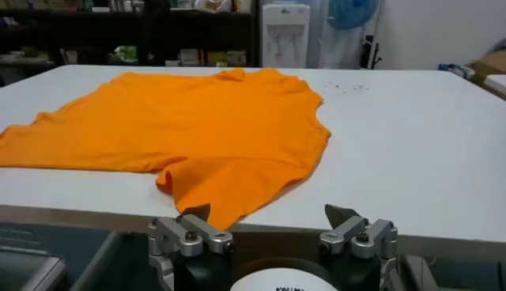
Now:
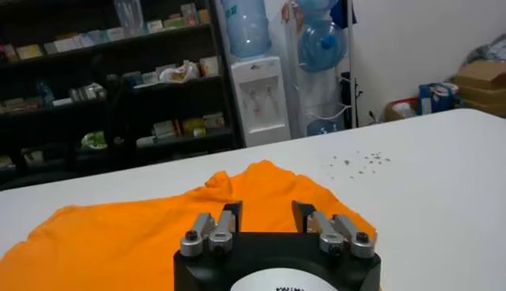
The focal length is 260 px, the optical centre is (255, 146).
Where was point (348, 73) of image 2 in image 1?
[372, 37]
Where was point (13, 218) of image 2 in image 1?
[88, 80]
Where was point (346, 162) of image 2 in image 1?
[337, 86]
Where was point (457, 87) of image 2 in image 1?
[473, 72]
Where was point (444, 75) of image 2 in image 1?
[466, 60]
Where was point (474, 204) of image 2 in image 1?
[407, 116]
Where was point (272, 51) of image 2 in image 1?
[304, 0]
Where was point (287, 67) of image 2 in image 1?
[315, 19]
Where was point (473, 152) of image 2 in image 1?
[428, 94]
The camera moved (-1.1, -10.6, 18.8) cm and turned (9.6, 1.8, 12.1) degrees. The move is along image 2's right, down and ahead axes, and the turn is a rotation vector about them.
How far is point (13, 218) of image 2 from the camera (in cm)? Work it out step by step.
In image 1: (88, 80)
Lens distortion: small
Without the rotation = (88, 80) rotated by (-9.6, -1.8, -12.1) degrees = (74, 161)
Disparity in x = 74 - 13 = 61 px
Pixels from centre = 74 - 255 = -181 px
Depth = (focal length * move right - pixels from centre * move ahead) / disparity = (260 * (-1.1) - (-181) * 18.8) / 61 = (-286 - (-3402.8)) / 61 = 3116.8 / 61 = 51.1 cm
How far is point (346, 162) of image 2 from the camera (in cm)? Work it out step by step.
In image 1: (337, 86)
Lens distortion: small
Without the rotation = (337, 86) rotated by (-9.6, -1.8, -12.1) degrees = (317, 116)
Disparity in y = 116 - 162 = -46 px
Pixels from centre = 116 - 146 = -30 px
Depth = (focal length * move down - pixels from centre * move ahead) / disparity = (260 * (-10.6) - (-30) * 18.8) / (-46) = (-2756 - (-564)) / (-46) = -2192 / (-46) = 47.7 cm
